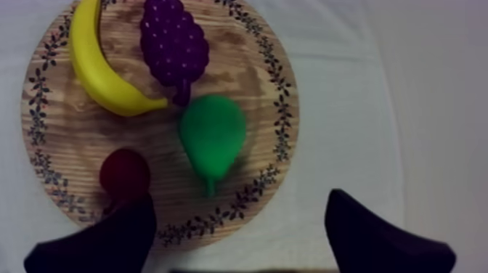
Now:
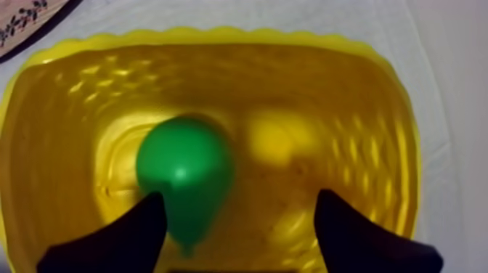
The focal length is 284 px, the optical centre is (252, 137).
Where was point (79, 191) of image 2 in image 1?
out of view
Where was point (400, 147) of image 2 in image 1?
out of view
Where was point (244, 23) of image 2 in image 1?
[326, 249]
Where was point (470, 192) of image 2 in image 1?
out of view
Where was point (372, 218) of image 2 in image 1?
out of view
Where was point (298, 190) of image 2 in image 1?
out of view
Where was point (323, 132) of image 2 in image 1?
out of view
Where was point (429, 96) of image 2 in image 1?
out of view
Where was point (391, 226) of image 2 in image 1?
out of view
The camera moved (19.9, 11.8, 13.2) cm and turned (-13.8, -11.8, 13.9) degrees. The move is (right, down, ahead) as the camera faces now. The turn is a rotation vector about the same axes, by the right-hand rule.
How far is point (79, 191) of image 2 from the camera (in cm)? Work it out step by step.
Match in image 1: out of view, so can't triangulate
Depth by eye ≈ 17.3 cm
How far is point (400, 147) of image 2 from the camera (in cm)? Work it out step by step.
Match in image 1: out of view, so can't triangulate
Depth by eye ≈ 13.7 cm
